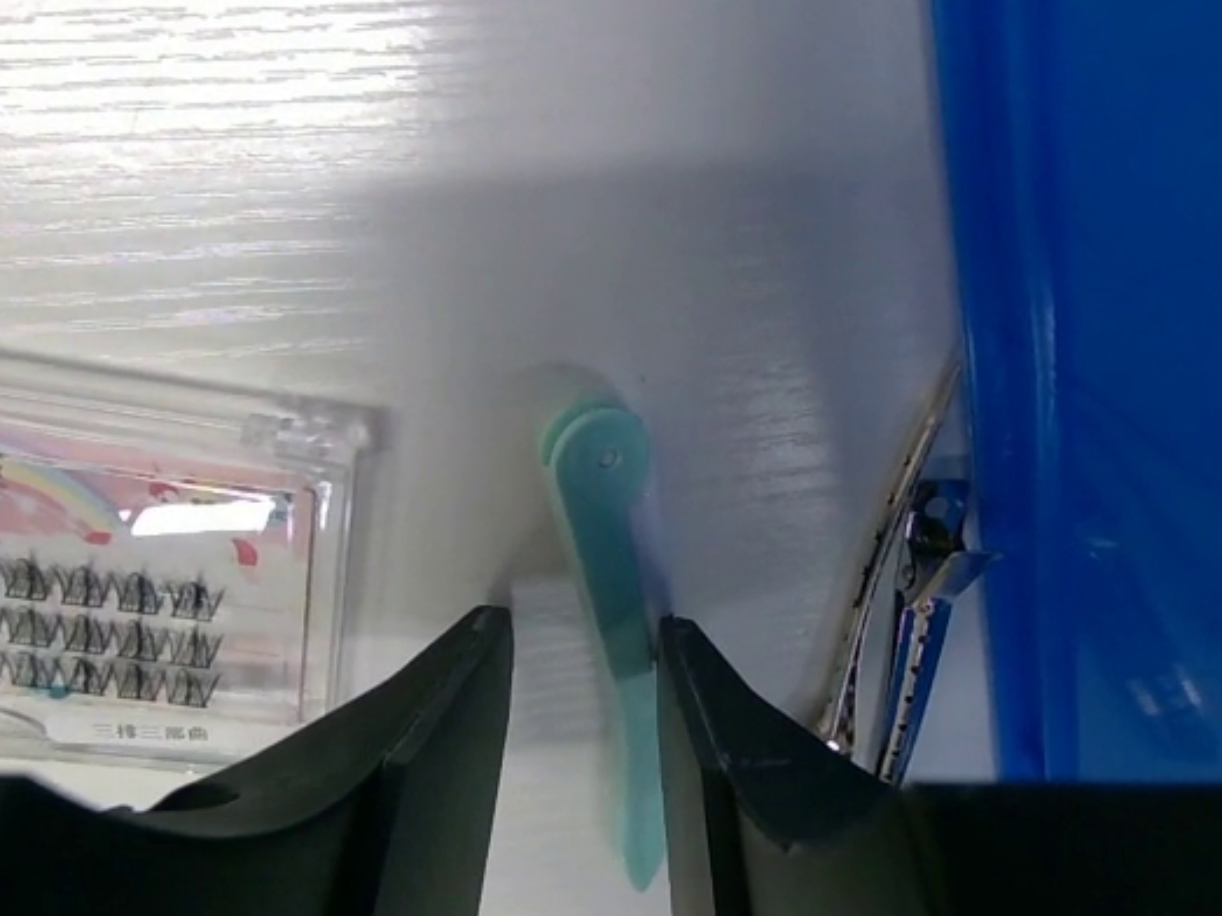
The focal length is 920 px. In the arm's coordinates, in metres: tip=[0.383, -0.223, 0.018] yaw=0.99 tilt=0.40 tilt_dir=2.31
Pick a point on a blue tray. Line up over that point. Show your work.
Blue tray: pixel (1153, 311)
Where the gripper would land: (576, 622)
Offset right in the image ~ 0.081 m
Offset up in the image ~ 0.052 m
Image right, in the arm's axes = (cos(yaw), sin(yaw)) = (cos(0.99), sin(0.99)) = (0.549, 0.836)
Image up, in the arm's axes = (-sin(yaw), cos(yaw)) = (-0.836, 0.549)
Move = offset right * image right + offset up * image up = 0.081 * (0.549, 0.836) + 0.052 * (-0.836, 0.549) = (0.001, 0.096) m
Goal = tip + move = (0.383, -0.223) + (0.001, 0.096) = (0.384, -0.127) m
Length of the move = sqrt(0.001**2 + 0.096**2) = 0.096 m
Lined up already (within 0.02 m)? 0.096 >= 0.02, so no
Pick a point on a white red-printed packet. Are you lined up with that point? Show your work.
White red-printed packet: pixel (101, 568)
Where the gripper would land: (576, 622)
Offset right in the image ~ -0.073 m
Offset up in the image ~ 0.014 m
Image right, in the arm's axes = (cos(yaw), sin(yaw)) = (cos(0.99), sin(0.99)) = (0.549, 0.836)
Image up, in the arm's axes = (-sin(yaw), cos(yaw)) = (-0.836, 0.549)
Move = offset right * image right + offset up * image up = -0.073 * (0.549, 0.836) + 0.014 * (-0.836, 0.549) = (-0.052, -0.053) m
Goal = tip + move = (0.383, -0.223) + (-0.052, -0.053) = (0.331, -0.276) m
Length of the move = sqrt((-0.052)**2 + (-0.053)**2) = 0.074 m
Lined up (within 0.02 m)? 0.074 >= 0.02, so no
